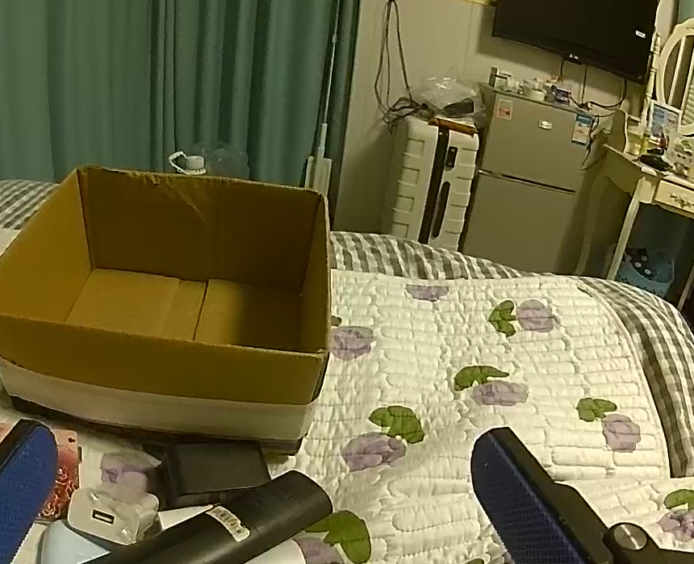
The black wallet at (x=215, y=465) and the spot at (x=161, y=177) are 0.235 metres apart.
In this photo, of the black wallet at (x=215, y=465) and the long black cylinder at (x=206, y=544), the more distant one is the black wallet.
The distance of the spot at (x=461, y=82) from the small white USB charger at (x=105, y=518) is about 1.798 metres.
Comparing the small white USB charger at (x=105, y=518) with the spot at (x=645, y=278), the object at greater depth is the spot at (x=645, y=278).
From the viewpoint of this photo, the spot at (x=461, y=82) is 1.701 metres away.
